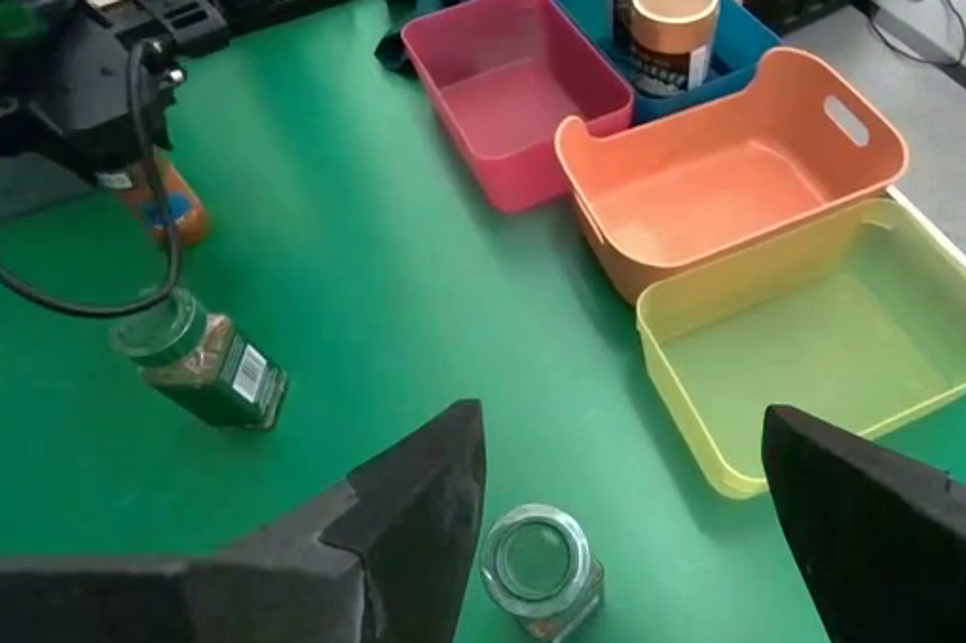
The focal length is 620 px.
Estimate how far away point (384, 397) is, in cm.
40.6
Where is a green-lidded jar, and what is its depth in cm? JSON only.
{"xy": [204, 365], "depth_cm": 33.3}
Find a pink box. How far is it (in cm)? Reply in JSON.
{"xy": [515, 73], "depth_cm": 57.0}
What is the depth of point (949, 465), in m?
0.362
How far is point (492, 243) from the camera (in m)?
0.468
